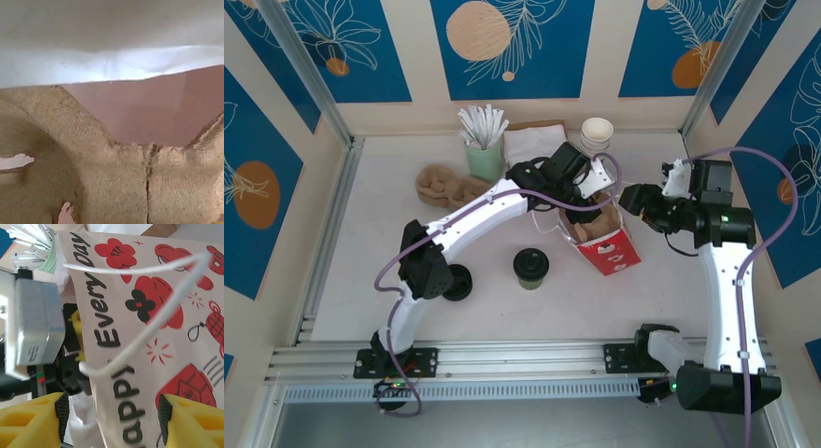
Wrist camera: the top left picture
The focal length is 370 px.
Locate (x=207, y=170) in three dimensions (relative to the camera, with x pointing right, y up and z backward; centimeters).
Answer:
(2.0, -1.2, -7.6)

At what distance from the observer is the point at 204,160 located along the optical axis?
0.246 feet

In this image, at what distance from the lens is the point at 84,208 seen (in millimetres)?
77

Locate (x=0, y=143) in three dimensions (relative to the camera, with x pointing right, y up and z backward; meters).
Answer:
(-0.032, -0.009, -0.111)

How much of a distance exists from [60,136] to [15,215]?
1.95 inches

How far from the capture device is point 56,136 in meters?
0.080

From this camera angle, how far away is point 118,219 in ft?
0.244

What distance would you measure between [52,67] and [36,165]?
0.153 ft

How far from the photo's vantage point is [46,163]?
4.51 inches

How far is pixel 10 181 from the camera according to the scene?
0.117 meters

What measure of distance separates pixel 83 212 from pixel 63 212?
3.7 cm

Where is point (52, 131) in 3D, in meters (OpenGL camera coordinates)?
(-0.013, -0.004, -0.080)

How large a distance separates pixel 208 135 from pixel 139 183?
0.057ft

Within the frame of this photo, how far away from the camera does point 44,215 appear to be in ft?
0.376

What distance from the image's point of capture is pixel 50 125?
0.079m

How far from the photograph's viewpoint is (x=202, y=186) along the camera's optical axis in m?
0.076
